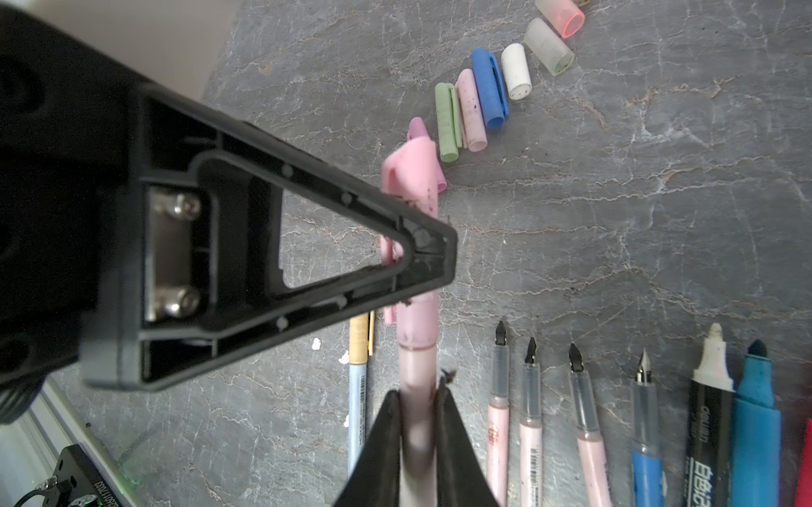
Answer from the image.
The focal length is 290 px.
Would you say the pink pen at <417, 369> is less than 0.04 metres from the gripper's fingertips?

Yep

